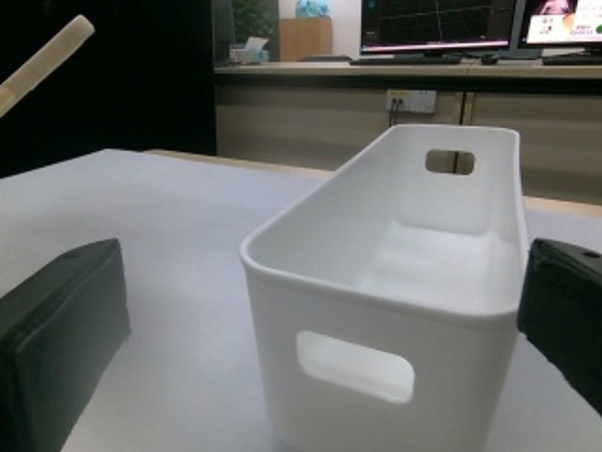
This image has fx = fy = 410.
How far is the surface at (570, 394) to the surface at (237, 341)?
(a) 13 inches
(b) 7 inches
(b)
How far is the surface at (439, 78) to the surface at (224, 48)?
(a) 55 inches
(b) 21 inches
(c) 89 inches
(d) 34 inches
(a)
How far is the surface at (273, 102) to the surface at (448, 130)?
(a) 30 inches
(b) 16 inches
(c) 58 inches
(c)
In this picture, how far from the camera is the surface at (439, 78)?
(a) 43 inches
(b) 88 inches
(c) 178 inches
(a)
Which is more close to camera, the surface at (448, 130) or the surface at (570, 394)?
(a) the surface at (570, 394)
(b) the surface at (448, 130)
(a)
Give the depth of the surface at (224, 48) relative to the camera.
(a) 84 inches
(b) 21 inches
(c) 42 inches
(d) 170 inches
(a)
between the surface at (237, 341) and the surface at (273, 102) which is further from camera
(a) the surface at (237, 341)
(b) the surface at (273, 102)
(b)
